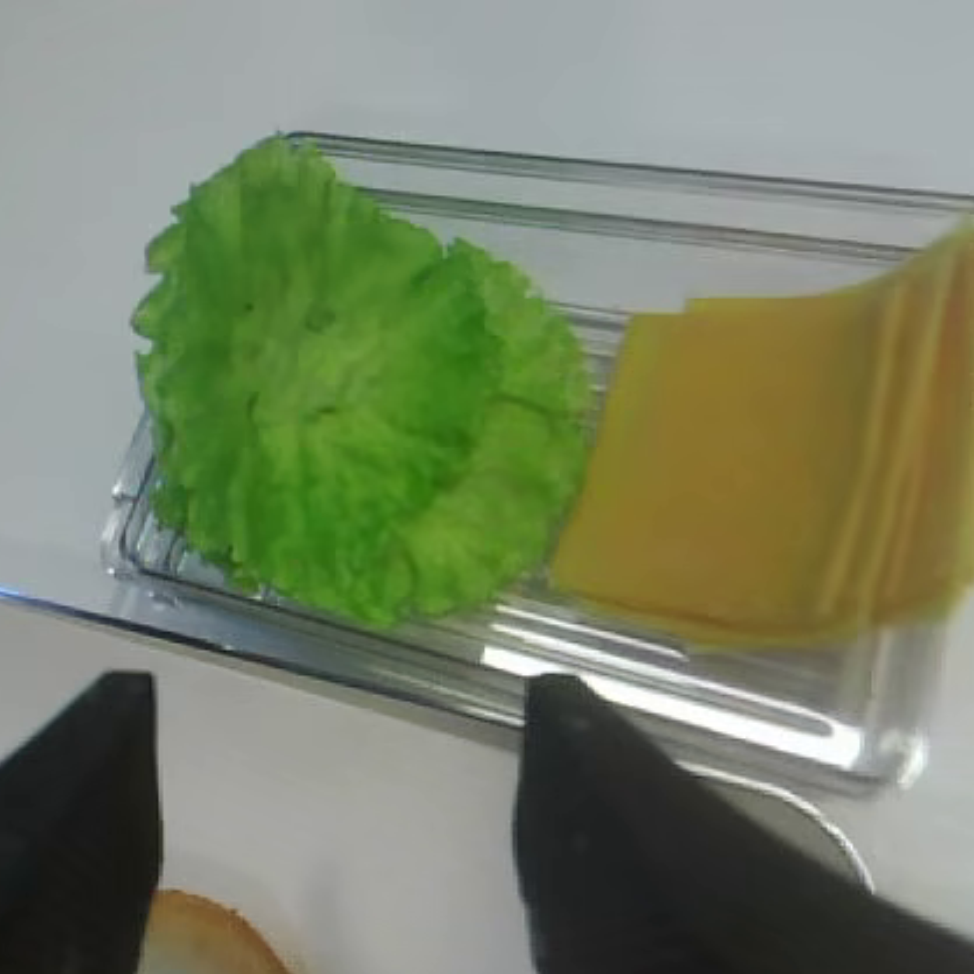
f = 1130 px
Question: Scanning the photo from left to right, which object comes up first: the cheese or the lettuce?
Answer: the lettuce

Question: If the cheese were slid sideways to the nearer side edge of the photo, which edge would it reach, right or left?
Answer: right

